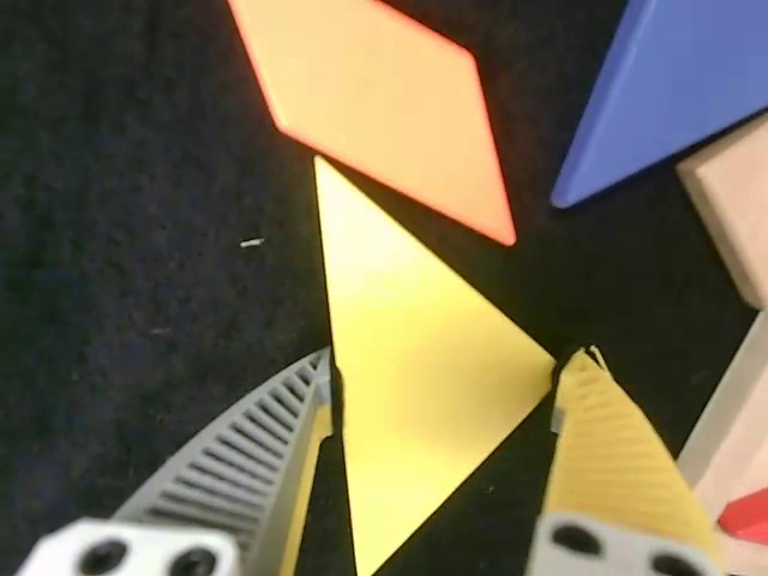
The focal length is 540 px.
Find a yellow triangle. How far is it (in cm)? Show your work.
Position in the image: (441, 375)
Edge pixels: (339, 366), (539, 345)
Apparent size = √((539 - 339)² + (366 - 345)²) = 201 px
Actual size ≈ 4.2 cm
Depth = focal length · actual size / apparent size = 540 · 4.2 / 201 = 11.3 cm
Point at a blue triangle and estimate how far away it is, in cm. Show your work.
Position in the image: (684, 72)
Edge pixels: (620, 23), (683, 148)
Apparent size = √((683 - 620)² + (148 - 23)²) = 140 px
Actual size ≈ 2.4 cm
Depth = focal length · actual size / apparent size = 540 · 2.4 / 140 = 9.3 cm
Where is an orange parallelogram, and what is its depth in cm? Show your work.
Position in the image: (361, 83)
Edge pixels: (349, 165), (420, 24)
Apparent size = √((420 - 349)² + (165 - 24)²) = 158 px
Actual size ≈ 2.7 cm
Depth = focal length · actual size / apparent size = 540 · 2.7 / 158 = 9.2 cm
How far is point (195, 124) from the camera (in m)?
0.100
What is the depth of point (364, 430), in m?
0.118
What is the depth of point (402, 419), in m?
0.117
